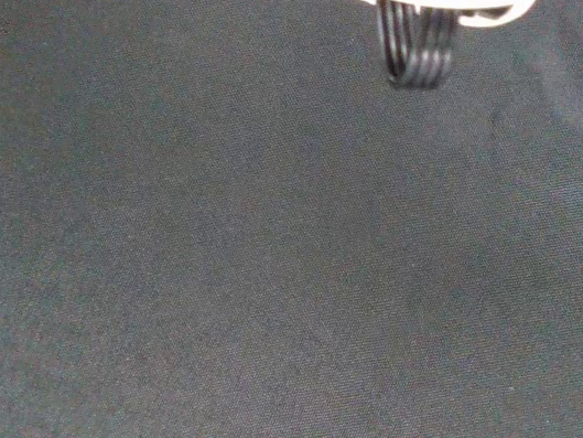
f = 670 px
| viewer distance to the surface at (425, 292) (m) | 0.212 |
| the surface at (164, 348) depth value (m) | 0.211 |
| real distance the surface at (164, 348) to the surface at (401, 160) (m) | 0.095 |
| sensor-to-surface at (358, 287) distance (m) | 0.212 |
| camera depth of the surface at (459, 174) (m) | 0.213 |
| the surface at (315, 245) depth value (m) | 0.212 |
